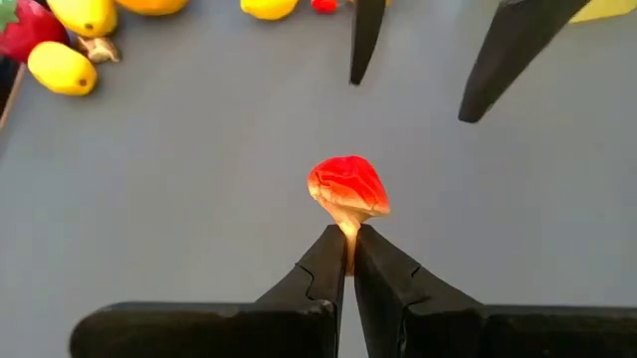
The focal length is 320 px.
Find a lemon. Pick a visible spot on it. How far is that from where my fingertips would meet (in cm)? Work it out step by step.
Where the fingertips would meet: at (351, 238), depth ≈ 11.0 cm
Lemon: at (63, 70), depth ≈ 32.9 cm
Ahead = object depth - fingertip depth = 32.9 - 11.0 = 21.9 cm
Right of the fingertips ≈ -27.7 cm
Down from the fingertips ≈ -13.5 cm
Straight-line distance = √(ahead² + right² + down²) = √(21.9² + (-27.7)² + (-13.5)²) = 37.8 cm
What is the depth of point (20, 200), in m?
0.32
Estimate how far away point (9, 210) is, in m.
0.31
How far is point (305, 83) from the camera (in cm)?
33.0
